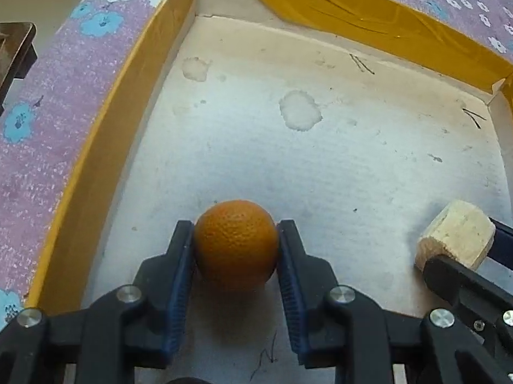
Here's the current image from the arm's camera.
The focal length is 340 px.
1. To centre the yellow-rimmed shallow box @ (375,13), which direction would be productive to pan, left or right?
Right.
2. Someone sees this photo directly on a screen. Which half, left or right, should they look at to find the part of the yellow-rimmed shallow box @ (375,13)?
Right.
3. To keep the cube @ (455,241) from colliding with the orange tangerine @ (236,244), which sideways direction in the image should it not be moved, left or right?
Left.
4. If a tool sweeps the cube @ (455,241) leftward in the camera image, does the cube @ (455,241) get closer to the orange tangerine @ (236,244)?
Yes.
